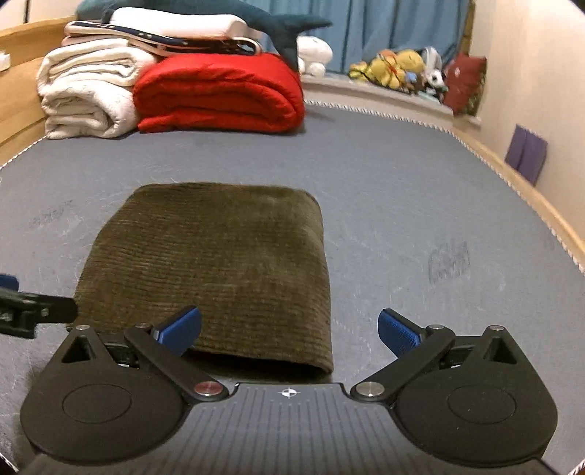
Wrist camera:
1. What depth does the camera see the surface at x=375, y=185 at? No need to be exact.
610 millimetres
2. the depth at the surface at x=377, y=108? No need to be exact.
1222 millimetres
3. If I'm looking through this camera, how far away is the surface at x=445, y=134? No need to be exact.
1182 millimetres
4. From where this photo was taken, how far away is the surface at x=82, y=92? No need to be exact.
636 millimetres
